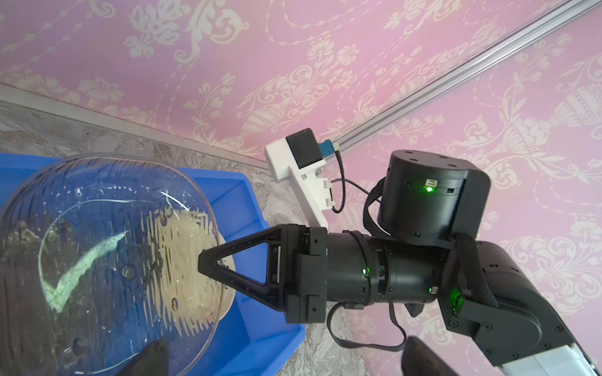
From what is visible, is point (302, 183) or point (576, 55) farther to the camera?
point (576, 55)

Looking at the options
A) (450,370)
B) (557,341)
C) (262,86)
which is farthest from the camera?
(262,86)

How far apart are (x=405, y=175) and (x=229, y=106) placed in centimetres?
37.1

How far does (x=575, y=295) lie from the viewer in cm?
60.3

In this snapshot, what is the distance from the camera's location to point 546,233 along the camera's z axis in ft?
2.08

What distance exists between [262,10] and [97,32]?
0.627 feet

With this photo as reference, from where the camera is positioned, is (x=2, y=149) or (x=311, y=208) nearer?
(x=311, y=208)

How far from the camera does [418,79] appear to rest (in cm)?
69.1

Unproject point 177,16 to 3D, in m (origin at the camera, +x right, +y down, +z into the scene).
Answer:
(-0.144, -0.186, 0.311)

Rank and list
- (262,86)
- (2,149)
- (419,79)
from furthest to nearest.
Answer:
(419,79) > (262,86) > (2,149)

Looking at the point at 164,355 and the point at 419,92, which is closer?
the point at 164,355

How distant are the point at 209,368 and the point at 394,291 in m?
0.26

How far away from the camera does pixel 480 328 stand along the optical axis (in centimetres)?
20.1

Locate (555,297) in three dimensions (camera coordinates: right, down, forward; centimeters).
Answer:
(55.6, 22.5, 61.6)

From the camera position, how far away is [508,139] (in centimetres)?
67.6

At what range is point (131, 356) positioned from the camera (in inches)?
6.92

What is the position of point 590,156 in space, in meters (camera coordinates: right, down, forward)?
(0.613, -0.060, 0.612)

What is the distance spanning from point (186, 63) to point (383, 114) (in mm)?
565

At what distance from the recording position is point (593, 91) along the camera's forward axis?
61.8cm

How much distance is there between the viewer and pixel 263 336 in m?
0.39

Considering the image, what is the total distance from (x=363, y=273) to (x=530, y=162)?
65.6 centimetres

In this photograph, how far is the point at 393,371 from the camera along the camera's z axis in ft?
2.42

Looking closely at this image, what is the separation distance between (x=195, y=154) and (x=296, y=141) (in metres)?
0.32
